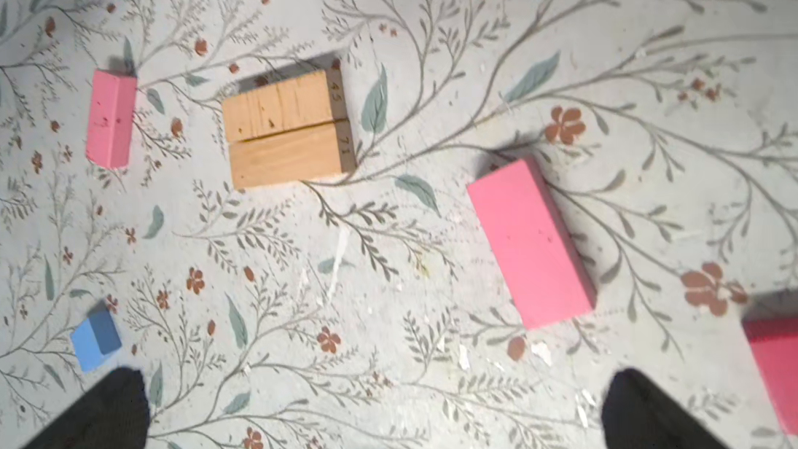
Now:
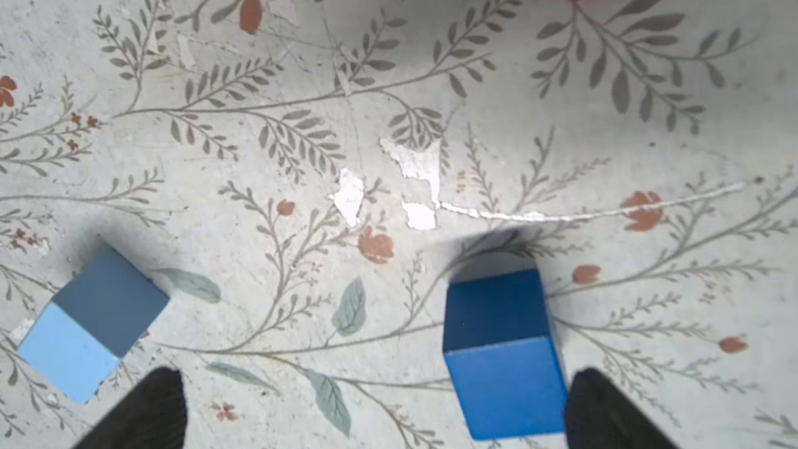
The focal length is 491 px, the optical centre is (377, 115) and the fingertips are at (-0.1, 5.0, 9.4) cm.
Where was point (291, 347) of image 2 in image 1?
out of view
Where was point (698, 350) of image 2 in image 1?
out of view
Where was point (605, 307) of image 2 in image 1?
out of view
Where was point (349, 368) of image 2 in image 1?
out of view
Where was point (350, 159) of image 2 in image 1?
out of view
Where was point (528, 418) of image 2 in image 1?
out of view
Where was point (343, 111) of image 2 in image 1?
[580, 437]
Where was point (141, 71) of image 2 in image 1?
[429, 359]
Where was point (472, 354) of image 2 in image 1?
out of view
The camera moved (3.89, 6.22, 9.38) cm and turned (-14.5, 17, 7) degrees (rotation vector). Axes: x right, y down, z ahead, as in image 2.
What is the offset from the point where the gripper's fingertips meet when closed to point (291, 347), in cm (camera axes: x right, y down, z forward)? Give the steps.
Same point in image 1: out of view, so can't triangulate
Depth by eye ≈ 18.3 cm
Right of the camera ≈ -3.2 cm
Down from the camera ≈ 8.1 cm
Offset = (right, down, depth) - fingertips = (-3.2, 8.1, 18.3) - (-0.1, 5.0, 9.4) = (-3.1, 3.1, 8.9) cm
If I closed now, would that point be between the fingertips? no
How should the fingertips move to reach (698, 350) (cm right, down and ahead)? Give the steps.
Same point in image 1: out of view, so can't triangulate
Depth by eye ≈ 15.1 cm
Right of the camera ≈ 9.9 cm
Down from the camera ≈ 6.8 cm
Offset = (right, down, depth) - fingertips = (9.9, 6.8, 15.1) - (-0.1, 5.0, 9.4) = (10.0, 1.8, 5.7) cm
If I closed now, would that point be between the fingertips? no
